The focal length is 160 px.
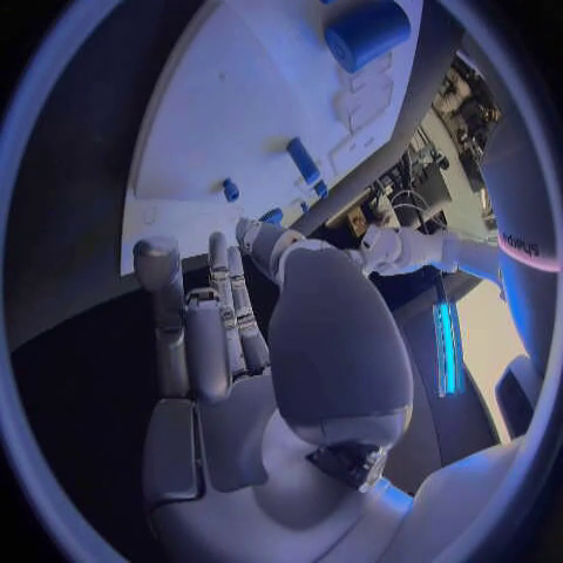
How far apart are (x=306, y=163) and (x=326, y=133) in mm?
75

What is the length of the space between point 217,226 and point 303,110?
155 millimetres

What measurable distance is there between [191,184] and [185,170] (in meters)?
0.016

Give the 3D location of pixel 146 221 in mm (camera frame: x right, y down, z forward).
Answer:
(-117, -43, 106)

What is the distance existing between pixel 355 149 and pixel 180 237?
0.296 meters

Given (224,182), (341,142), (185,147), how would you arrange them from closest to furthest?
(185,147) → (224,182) → (341,142)

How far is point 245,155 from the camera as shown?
0.126 metres

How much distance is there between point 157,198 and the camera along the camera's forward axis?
3.93 inches

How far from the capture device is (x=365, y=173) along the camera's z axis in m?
0.399

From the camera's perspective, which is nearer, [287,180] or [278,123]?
[278,123]

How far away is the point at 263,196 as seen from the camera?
0.211 m

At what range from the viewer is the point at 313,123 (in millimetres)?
133

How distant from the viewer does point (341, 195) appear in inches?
18.44

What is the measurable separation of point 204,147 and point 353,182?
46.2 centimetres

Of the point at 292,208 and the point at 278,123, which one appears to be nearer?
the point at 278,123

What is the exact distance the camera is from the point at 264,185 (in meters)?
0.188

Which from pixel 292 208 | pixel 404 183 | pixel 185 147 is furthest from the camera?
pixel 404 183

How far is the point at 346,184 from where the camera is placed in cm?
40.2

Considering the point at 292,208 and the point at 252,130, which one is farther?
the point at 292,208

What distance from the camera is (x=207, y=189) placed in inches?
5.20

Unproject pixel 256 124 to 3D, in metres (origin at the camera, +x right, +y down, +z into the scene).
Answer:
(-0.017, -0.101, 0.102)

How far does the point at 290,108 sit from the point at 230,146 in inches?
2.27

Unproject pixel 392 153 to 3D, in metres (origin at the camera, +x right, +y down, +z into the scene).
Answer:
(0.367, -0.329, 0.359)
